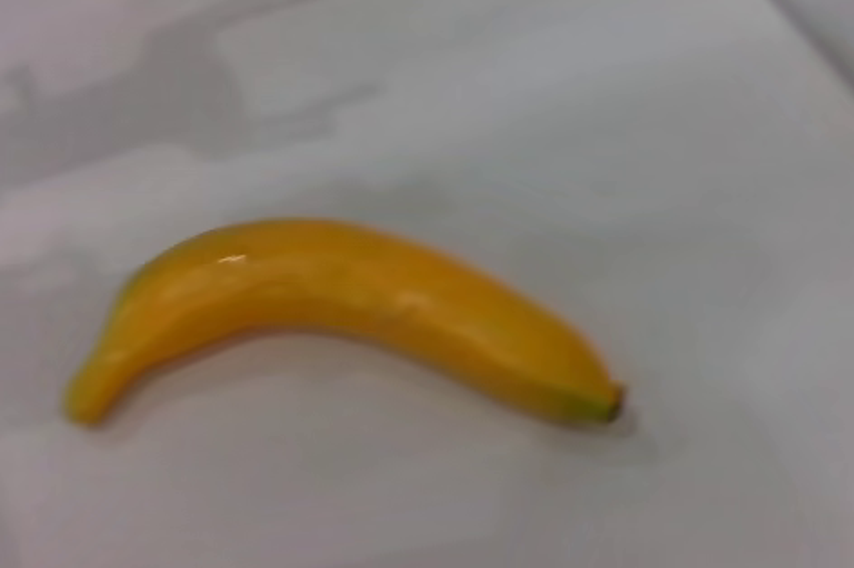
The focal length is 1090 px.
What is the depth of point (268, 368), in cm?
39.2
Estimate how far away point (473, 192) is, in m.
0.442
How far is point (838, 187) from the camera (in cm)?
44.7
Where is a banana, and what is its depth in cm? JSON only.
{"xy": [341, 312], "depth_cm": 37.6}
